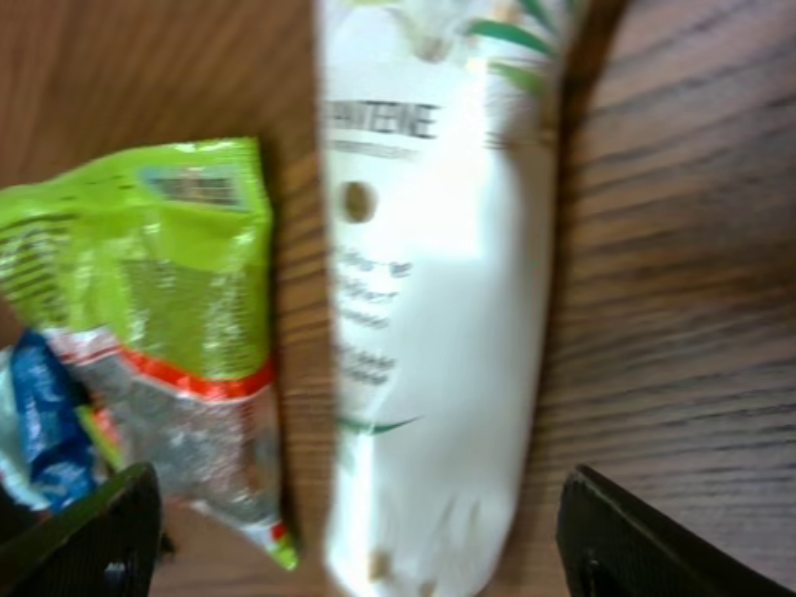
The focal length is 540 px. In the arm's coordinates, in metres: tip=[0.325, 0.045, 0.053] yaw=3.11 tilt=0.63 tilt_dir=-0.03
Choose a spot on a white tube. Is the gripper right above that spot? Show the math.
White tube: pixel (436, 299)
Going straight down, the gripper lands at: (450, 398)
Offset right in the picture ≈ -0.004 m
Offset up in the picture ≈ 0.024 m
Picture right, in the arm's axes = (cos(yaw), sin(yaw)) = (cos(3.11), sin(3.11)) = (-1.000, 0.032)
Picture up, in the arm's axes = (-sin(yaw), cos(yaw)) = (-0.032, -1.000)
Move = offset right × picture right + offset up × picture up = -0.004 × (-1.000, 0.032) + 0.024 × (-0.032, -1.000) = (0.003, -0.024) m
New position = tip + move = (0.325, 0.045) + (0.003, -0.024) = (0.328, 0.021) m
Length of the move = √(0.003² + (-0.024)²) = 0.024 m
Lined up (within 0.02 m)? 0.024 ≥ 0.02, so no
